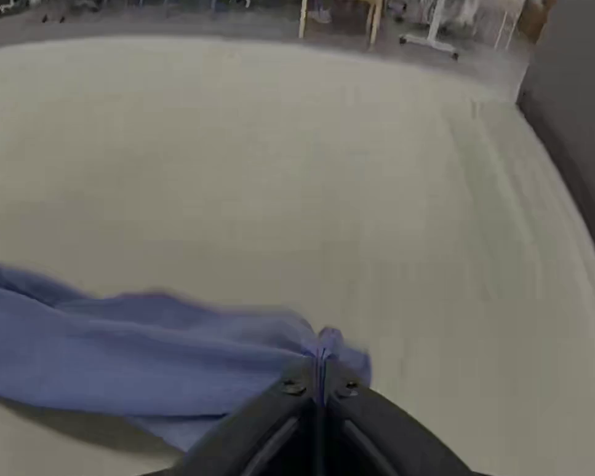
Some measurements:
Compute the depth of the surface at 112,449 in camera coordinates. [centimeters] Use a full sentence.
Answer: Along the camera's viewing axis, the surface at 112,449 is 26.0 centimetres out.
What's the distance from my viewpoint to the surface at 127,270? [centimeters] Use a full sentence.
Answer: The surface at 127,270 is at a depth of 38.4 centimetres.
Check the photo: how much farther is the surface at 69,206 than the surface at 141,278? [centimeters] Use a full sentence.
Answer: The front-to-back separation from the surface at 141,278 back to the surface at 69,206 is 5.8 centimetres.
What's the distance to the surface at 39,63 from the camera position? [centimeters] Use a full sentence.
Answer: The surface at 39,63 appears at a camera distance of 76.6 centimetres.
At what distance from the camera does the surface at 346,47 appear? [centimeters] Use a full sentence.
Answer: From the viewpoint of this photo, the surface at 346,47 is 218.1 centimetres away.
